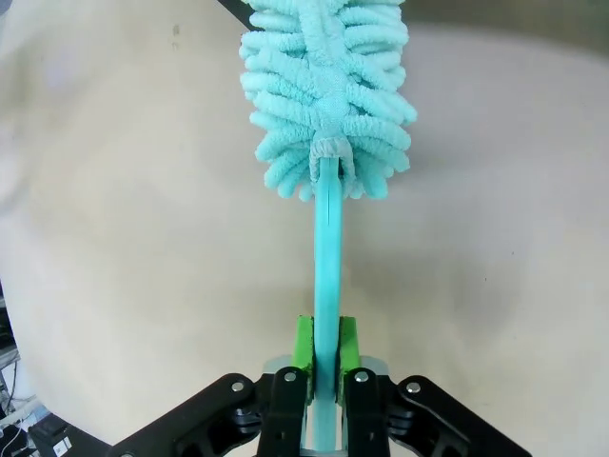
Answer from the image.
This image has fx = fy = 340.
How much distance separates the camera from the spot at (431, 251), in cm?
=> 20.3 cm
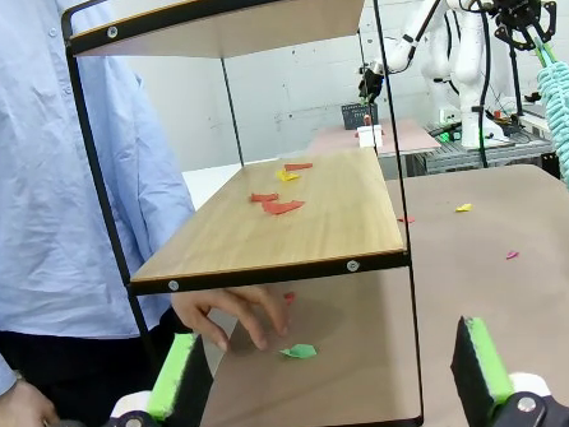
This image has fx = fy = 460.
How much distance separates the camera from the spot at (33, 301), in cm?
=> 45.1 cm
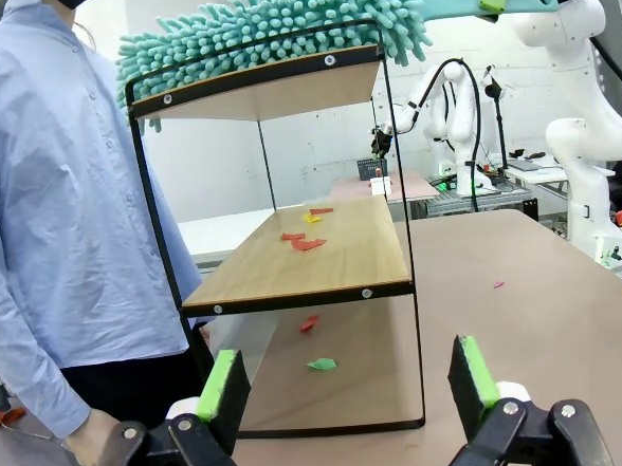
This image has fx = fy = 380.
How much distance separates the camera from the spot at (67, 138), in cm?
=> 38.8 cm
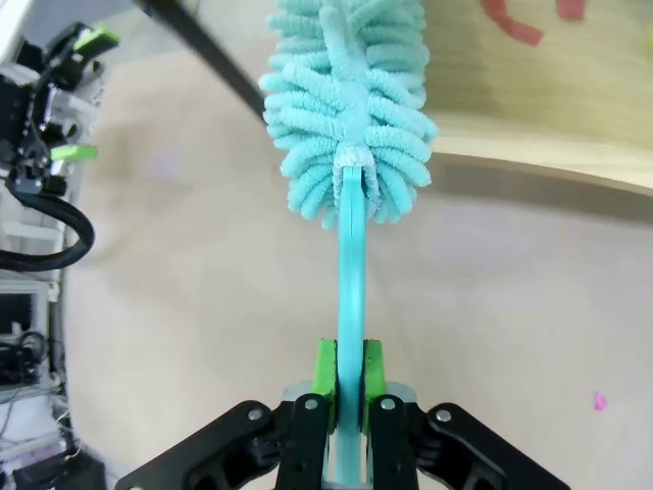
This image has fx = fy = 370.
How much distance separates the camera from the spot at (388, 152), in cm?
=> 12.8 cm
